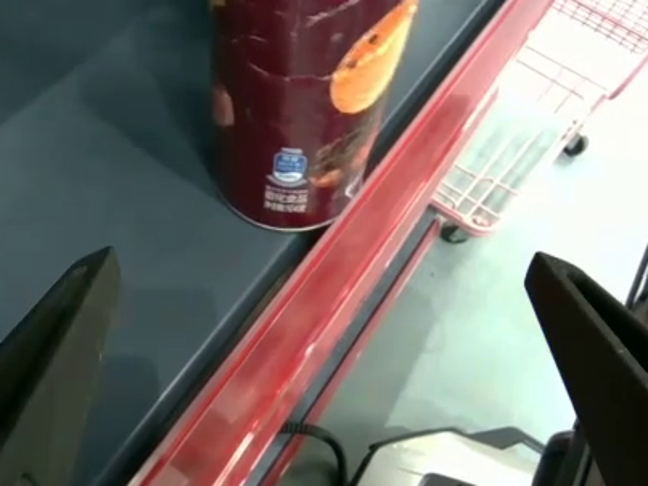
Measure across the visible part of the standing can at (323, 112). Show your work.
Real size ≈ 6.0 cm
Endpoints: (213, 112), (383, 112)
Size in pixels = 383 − 213 = 170 px
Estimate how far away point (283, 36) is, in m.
0.145
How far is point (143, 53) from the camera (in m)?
0.266
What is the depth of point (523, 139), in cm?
141.1
